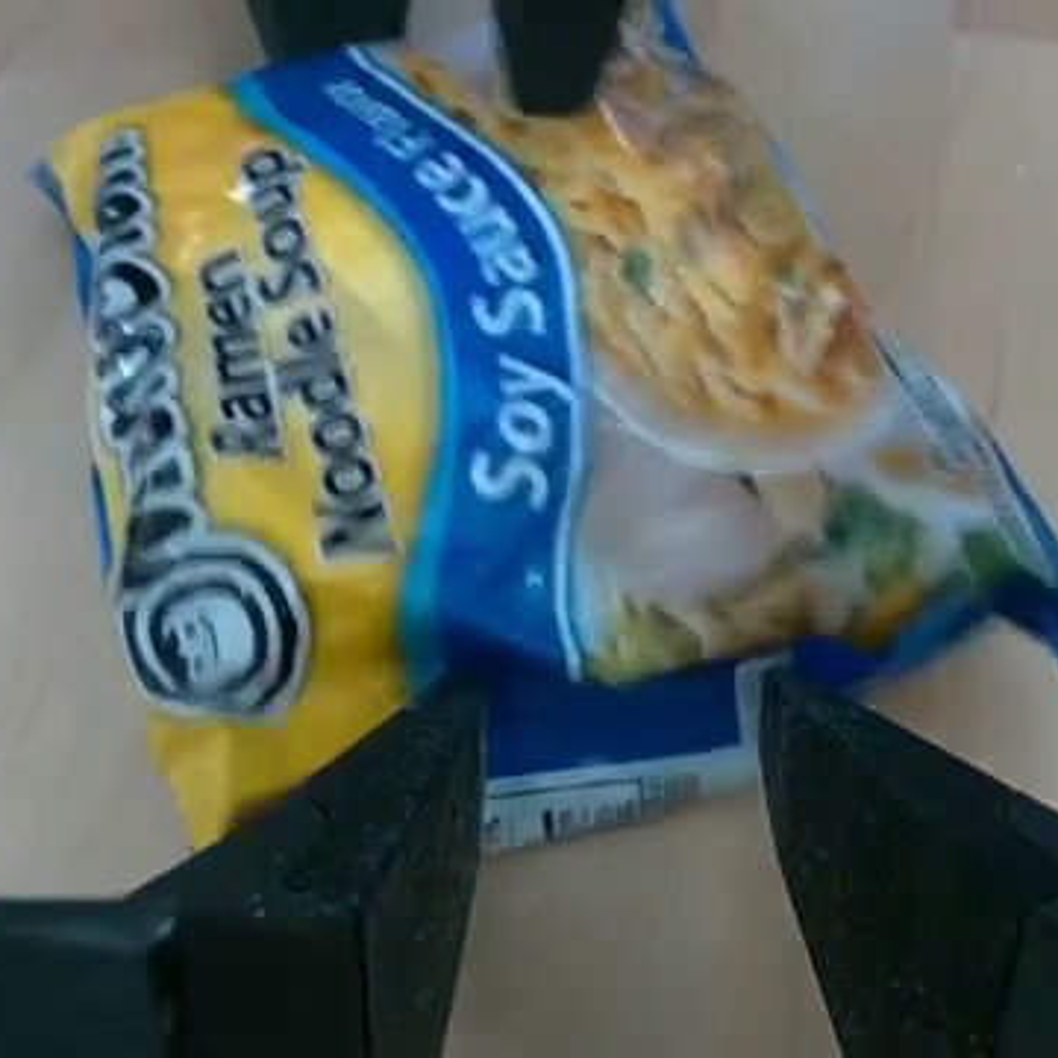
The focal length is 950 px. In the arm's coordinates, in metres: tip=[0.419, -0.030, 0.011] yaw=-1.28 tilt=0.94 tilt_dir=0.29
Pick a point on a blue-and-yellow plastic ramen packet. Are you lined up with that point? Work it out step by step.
Blue-and-yellow plastic ramen packet: at (527, 436)
Where the gripper would land if it went straight down: (620, 704)
Error right in the picture: about -0.010 m
Error up in the picture: about 0.025 m
Picture right, in the arm's axes = (cos(yaw), sin(yaw)) = (cos(-1.28), sin(-1.28)) = (0.287, -0.958)
Picture up, in the arm's axes = (-sin(yaw), cos(yaw)) = (0.958, 0.287)
Move = error right * picture right + error up * picture up = -0.010 * (0.287, -0.958) + 0.025 * (0.958, 0.287) = (0.021, 0.017) m
Target = tip + move = (0.419, -0.030) + (0.021, 0.017) = (0.440, -0.013) m
Distance to move = sqrt(0.021^2 + 0.017^2) = 0.027 m
Lined up (within 0.02 m)? 0.027 >= 0.02, so no
